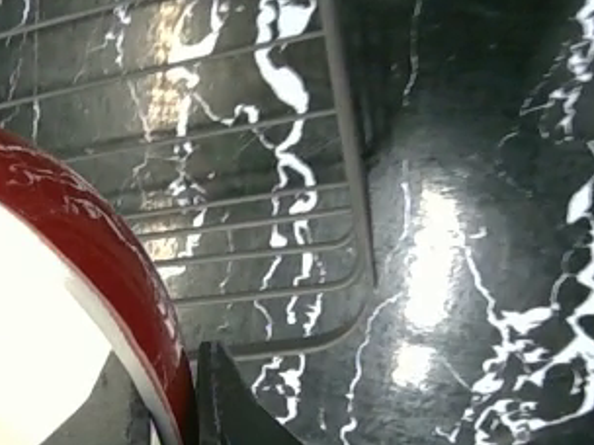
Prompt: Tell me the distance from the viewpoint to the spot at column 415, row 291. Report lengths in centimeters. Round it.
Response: 35

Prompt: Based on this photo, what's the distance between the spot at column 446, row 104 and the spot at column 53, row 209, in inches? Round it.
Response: 10

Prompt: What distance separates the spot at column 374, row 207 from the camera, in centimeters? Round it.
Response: 34

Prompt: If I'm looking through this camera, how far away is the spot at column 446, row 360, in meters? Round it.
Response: 0.35

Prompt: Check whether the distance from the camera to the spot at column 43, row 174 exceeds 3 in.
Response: yes

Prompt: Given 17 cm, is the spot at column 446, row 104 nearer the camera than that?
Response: no

